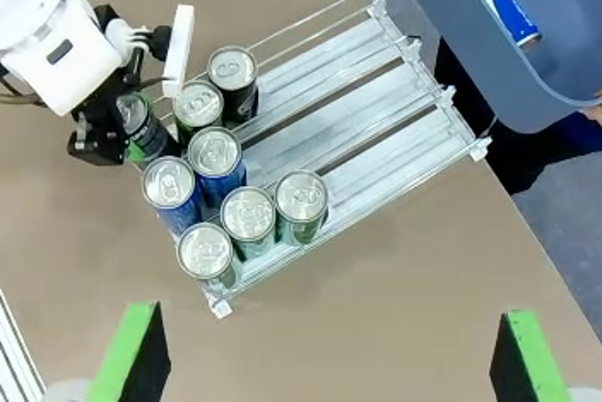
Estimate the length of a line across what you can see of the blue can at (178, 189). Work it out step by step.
True span ≈ 4.7 cm
Edges: (154, 206), (195, 179)
Apparent span = √((195 − 154)² + (206 − 179)²) = 49 px
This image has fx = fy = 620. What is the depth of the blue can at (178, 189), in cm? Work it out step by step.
Depth = focal length × true span ÷ apparent span = 620 × 4.7 ÷ 49 = 59.5 cm
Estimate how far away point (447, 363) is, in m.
0.67
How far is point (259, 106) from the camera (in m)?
0.75
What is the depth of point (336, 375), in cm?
65.9
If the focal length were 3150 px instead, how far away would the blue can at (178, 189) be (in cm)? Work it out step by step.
Depth = focal length × true span ÷ apparent span = 3150 × 4.7 ÷ 49 = 302.1 cm
